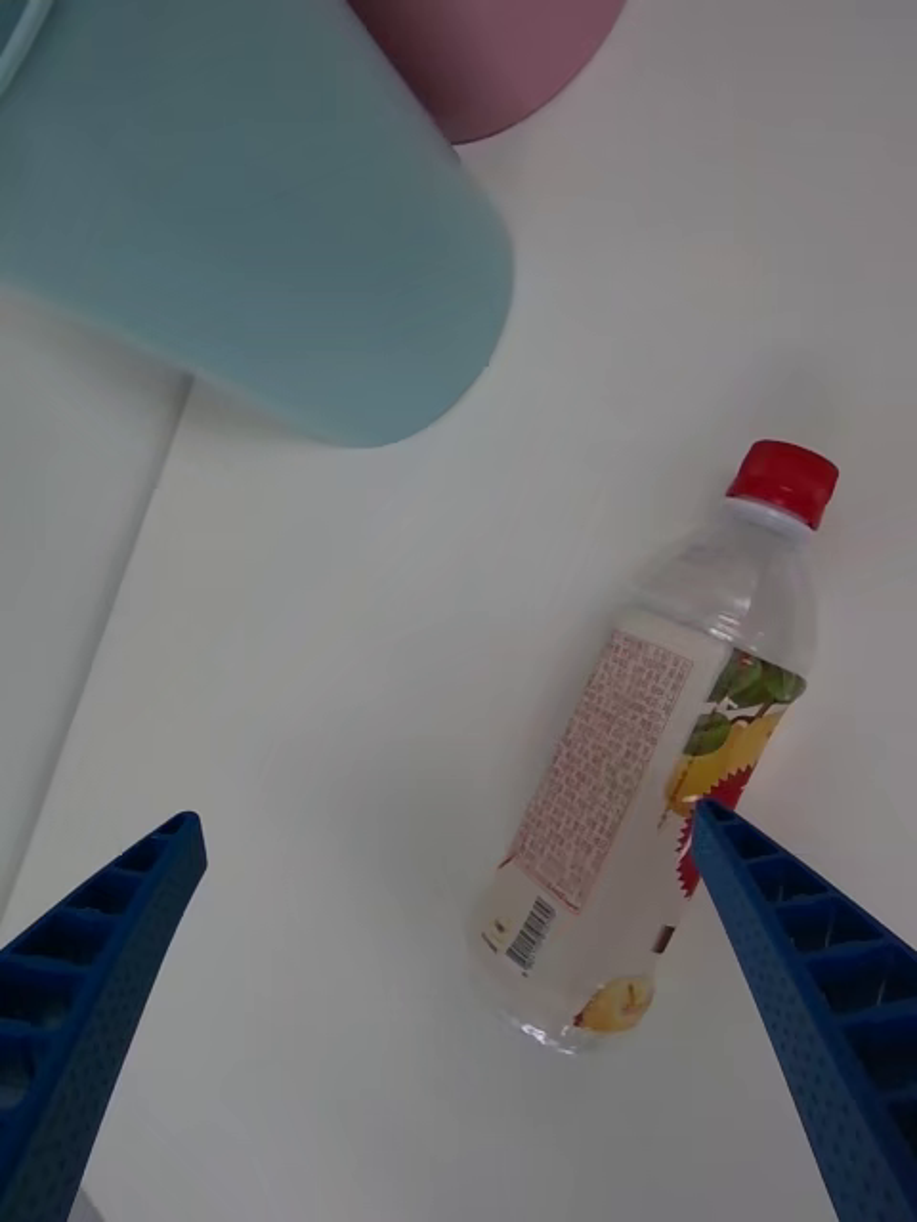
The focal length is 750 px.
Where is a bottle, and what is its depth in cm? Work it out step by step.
Location: (652, 764)
Opposite edges: (524, 1031), (809, 450)
Span in pixels = √((809 - 524)² + (1031 - 450)²) = 647 px
Actual span ≈ 20.8 cm
Distance from the camera = focal length · actual span / span in pixels = 750 · 20.8 / 647 = 24.1 cm
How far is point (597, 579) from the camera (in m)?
0.314
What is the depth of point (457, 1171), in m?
0.303
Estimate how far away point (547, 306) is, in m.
0.353
